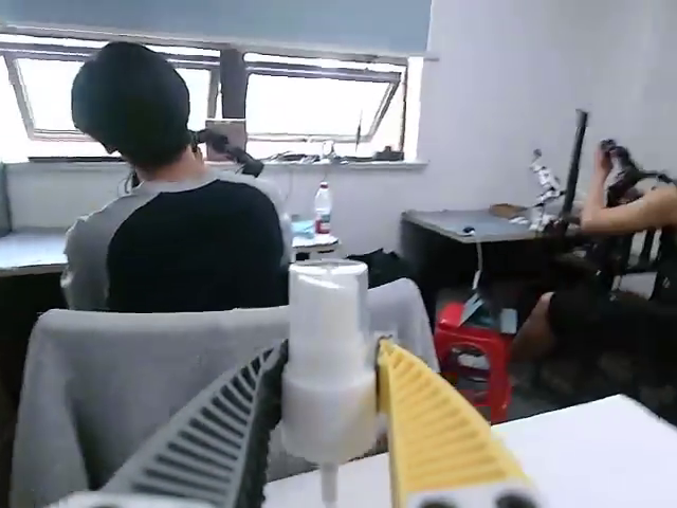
distance from camera to pixel x=96, y=66: 2.6 ft
depth to pixel x=32, y=293: 6.0 ft
pixel x=32, y=293 distance from pixel x=358, y=85: 5.9 ft
distance from camera to pixel x=148, y=394: 2.0 ft
estimated depth of pixel x=358, y=85: 8.4 ft
estimated 3D distance, pixel x=148, y=394 to pixel x=19, y=185: 6.5 ft
est. distance pixel x=96, y=66 to pixel x=344, y=54: 5.7 ft
pixel x=414, y=55 z-depth: 8.0 ft
